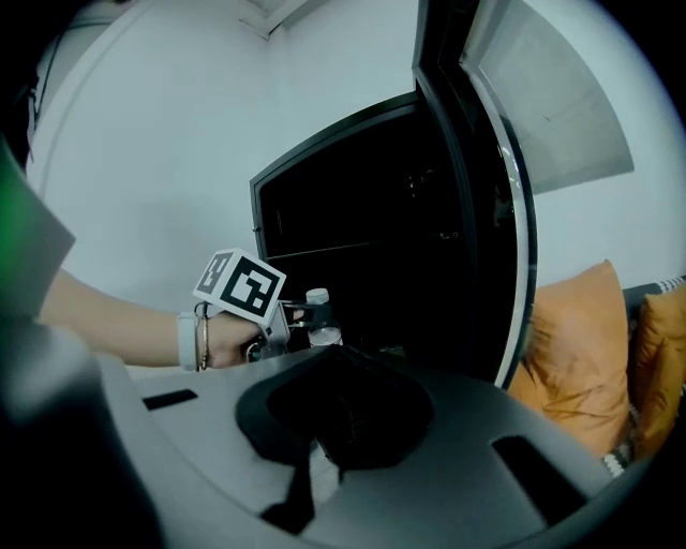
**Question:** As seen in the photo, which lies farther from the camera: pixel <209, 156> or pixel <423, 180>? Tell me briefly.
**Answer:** The more distant is pixel <209, 156>.

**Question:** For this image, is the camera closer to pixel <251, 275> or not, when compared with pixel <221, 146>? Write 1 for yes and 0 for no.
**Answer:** 1

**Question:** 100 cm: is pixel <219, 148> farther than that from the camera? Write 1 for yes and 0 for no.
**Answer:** 0

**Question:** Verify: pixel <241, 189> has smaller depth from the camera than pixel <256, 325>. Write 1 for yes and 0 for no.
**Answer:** 0

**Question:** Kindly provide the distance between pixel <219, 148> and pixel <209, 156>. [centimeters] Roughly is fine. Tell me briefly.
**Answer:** That's roughly 6 cm.

